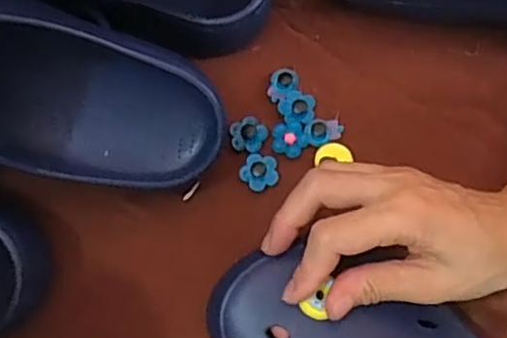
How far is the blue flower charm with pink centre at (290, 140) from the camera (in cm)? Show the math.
Edges: (294, 120), (294, 159)
Real size ≈ 2.5 cm
Size in the image = 159 - 120 = 39 px
Focal length ≈ 610 px
Depth = focal length * real size / size in the image = 610 * 2.5 / 39 = 39.1 cm
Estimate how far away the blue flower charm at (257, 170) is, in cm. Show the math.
Edges: (239, 173), (279, 173)
Real size ≈ 2.7 cm
Size in the image = 279 - 239 = 40 px
Depth = focal length * real size / size in the image = 610 * 2.7 / 40 = 41.2 cm
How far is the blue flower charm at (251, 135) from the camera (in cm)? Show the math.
Edges: (228, 134), (269, 134)
Real size ≈ 2.7 cm
Size in the image = 269 - 228 = 41 px
Depth = focal length * real size / size in the image = 610 * 2.7 / 41 = 40.2 cm
